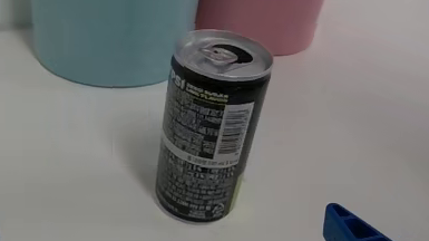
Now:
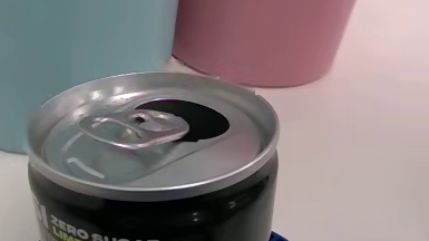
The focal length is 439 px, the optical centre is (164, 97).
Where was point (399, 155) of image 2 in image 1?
[349, 101]
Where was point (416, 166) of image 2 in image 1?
[359, 107]
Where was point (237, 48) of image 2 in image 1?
[241, 28]
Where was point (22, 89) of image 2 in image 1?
[105, 42]
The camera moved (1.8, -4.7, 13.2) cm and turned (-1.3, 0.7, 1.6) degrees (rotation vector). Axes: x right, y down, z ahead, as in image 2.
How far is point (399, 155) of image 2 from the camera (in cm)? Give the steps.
Same point in image 1: (349, 101)
Lens distortion: small
With the camera's turn undone = (349, 101) rotated by (1.3, -0.7, -1.6) degrees = (343, 86)
Parallax in y = 86 - 155 = -69 px
Pixels from centre = 86 - 97 = -11 px
Depth = (focal length * move down - pixels from centre * move ahead) / parallax = (439 * (-4.7) - (-11) * 13.2) / (-69) = (-2063.3 - (-145.2)) / (-69) = -1918.1 / (-69) = 27.8 cm
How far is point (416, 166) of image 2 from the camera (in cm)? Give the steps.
Same point in image 1: (359, 107)
Lens distortion: small
With the camera's turn undone = (359, 107) rotated by (1.3, -0.7, -1.6) degrees = (353, 92)
Parallax in y = 92 - 166 = -74 px
Pixels from centre = 92 - 97 = -5 px
Depth = (focal length * move down - pixels from centre * move ahead) / parallax = (439 * (-4.7) - (-5) * 13.2) / (-74) = (-2063.3 - (-66)) / (-74) = -1997.3 / (-74) = 27.0 cm
